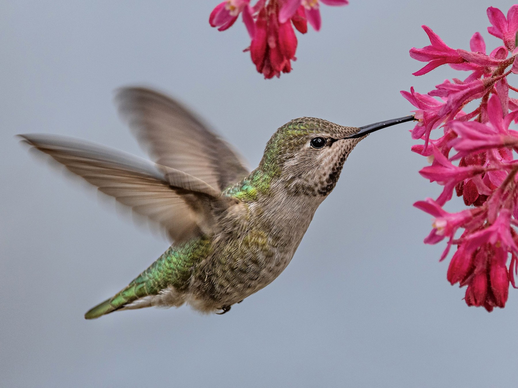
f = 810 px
Input: Which has the lower depth value, the spot at (178, 161) or the spot at (298, 152)?
Output: The spot at (298, 152).
Input: Is the spot at (501, 71) or is the hovering hummingbird at (209, 199) the farther one from the camera?
Output: The hovering hummingbird at (209, 199).
Input: what is distance of the spot at (510, 191) to the camera
No need to be exact.
Output: About 145 mm.
